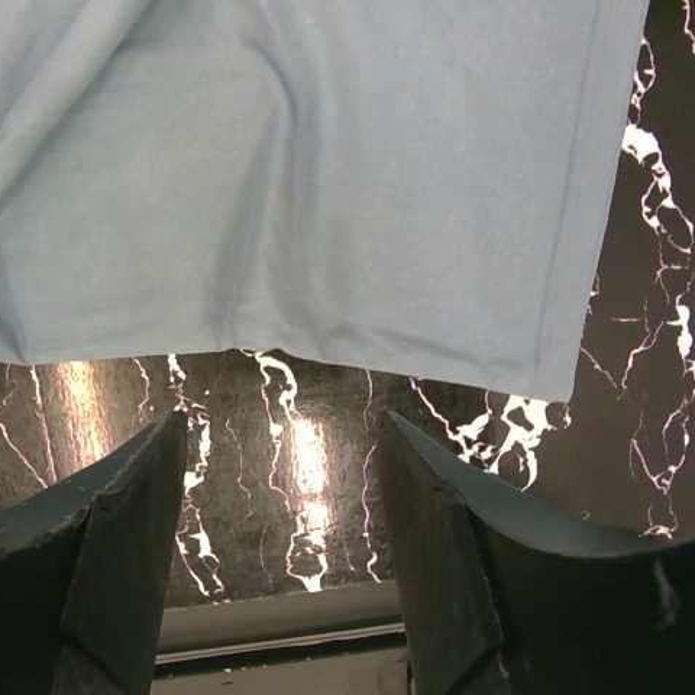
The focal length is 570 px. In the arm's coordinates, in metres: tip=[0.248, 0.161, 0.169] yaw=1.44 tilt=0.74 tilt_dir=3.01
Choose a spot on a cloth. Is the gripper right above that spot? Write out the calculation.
Cloth: pixel (368, 184)
Going straight down, the gripper lands at: (281, 351)
Error right in the picture: about 0.046 m
Error up in the picture: about 0.087 m
Picture right, in the arm's axes = (cos(yaw), sin(yaw)) = (cos(1.44), sin(1.44)) = (0.130, 0.991)
Picture up, in the arm's axes = (-sin(yaw), cos(yaw)) = (-0.991, 0.130)
Move = error right * picture right + error up * picture up = 0.046 * (0.130, 0.991) + 0.087 * (-0.991, 0.130) = (-0.080, 0.057) m
Goal = tip + move = (0.248, 0.161) + (-0.080, 0.057) = (0.168, 0.218) m
Length of the move = sqrt((-0.080)^2 + 0.057^2) = 0.098 m
Lined up (within 0.02 m)? 0.098 >= 0.02, so no
